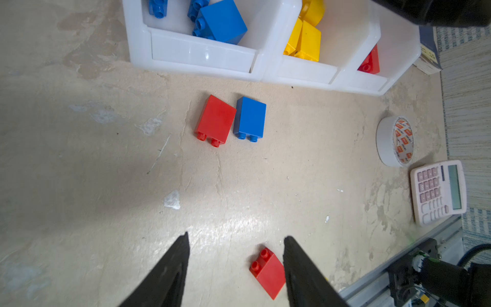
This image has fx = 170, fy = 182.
Is the pointing axis of your fingers within 0.019 meters of the red lego at pixel <219, 113>? Write 1 for yes and 0 for no.
0
Looking at the gripper, is the blue brick at pixel <251, 109> off to its left or its right?
right
Along the line the hand is pointing, how far ahead of the fingertips does the blue brick at pixel <251, 109> lie? I need it in meters.
0.131 meters
On the wrist camera, does the arm need to shift up or down to be pointed dead at the blue brick at pixel <251, 109>?
up
